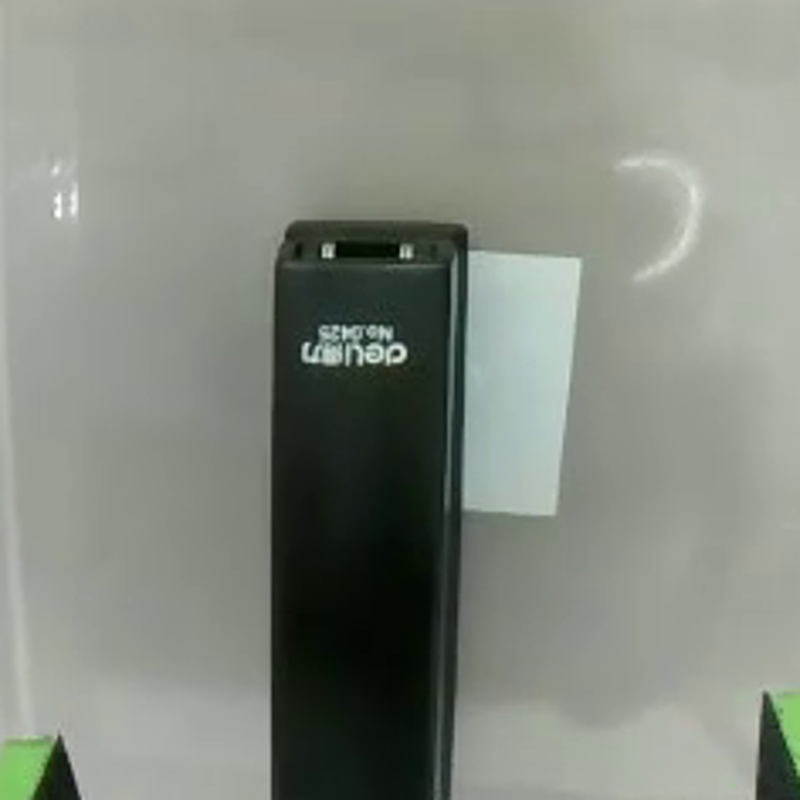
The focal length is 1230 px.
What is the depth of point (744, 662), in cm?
23.7
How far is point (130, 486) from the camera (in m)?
0.243
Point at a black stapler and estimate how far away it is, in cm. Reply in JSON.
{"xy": [367, 567], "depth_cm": 19.2}
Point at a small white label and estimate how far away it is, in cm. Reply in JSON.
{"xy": [516, 384], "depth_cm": 22.7}
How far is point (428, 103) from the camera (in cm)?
21.5
